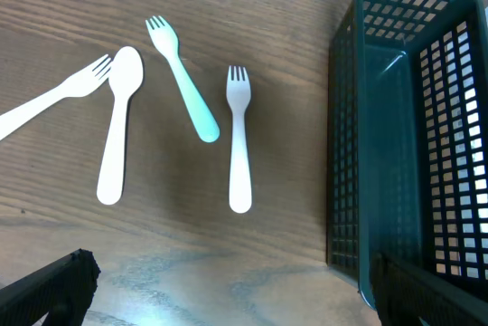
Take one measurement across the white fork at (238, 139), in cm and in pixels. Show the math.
Physical size ≈ 15.8 cm
Opposite edges: (238, 67), (239, 213)
Size in pixels = √((239 − 238)² + (213 − 67)²) = 146 px
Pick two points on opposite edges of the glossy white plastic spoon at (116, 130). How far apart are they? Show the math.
Physical size ≈ 16.6 cm
Opposite edges: (103, 203), (131, 47)
Size in pixels = √((131 − 103)² + (203 − 47)²) = 158 px
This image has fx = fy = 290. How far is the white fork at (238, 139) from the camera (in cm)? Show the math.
Depth = focal length × physical size / size in pixels = 290 × 15.8 / 146 = 31.4 cm
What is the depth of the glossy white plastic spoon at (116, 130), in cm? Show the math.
Depth = focal length × physical size / size in pixels = 290 × 16.6 / 158 = 30.5 cm
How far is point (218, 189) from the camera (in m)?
0.291
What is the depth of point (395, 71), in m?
0.347
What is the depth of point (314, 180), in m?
0.305
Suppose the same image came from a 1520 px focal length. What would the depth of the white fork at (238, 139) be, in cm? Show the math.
Depth = focal length × physical size / size in pixels = 1520 × 15.8 / 146 = 164.5 cm
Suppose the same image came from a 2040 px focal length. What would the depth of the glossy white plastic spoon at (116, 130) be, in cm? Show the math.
Depth = focal length × physical size / size in pixels = 2040 × 16.6 / 158 = 214.3 cm
